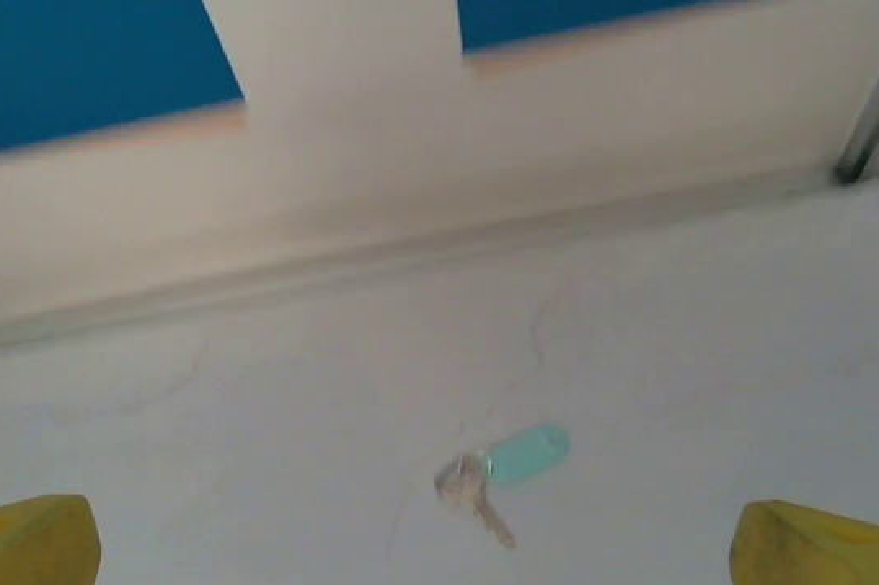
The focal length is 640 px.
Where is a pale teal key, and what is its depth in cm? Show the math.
Location: (529, 453)
Opposite edges: (487, 473), (567, 433)
Apparent size = sqrt((567 - 487)^2 + (473 - 433)^2) = 89 px
Physical size: about 4.9 cm
Distance = focal length * physical size / apparent size = 640 * 4.9 / 89 = 35.2 cm
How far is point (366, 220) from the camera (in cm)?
45.0
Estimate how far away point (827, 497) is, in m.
0.307
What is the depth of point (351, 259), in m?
0.462
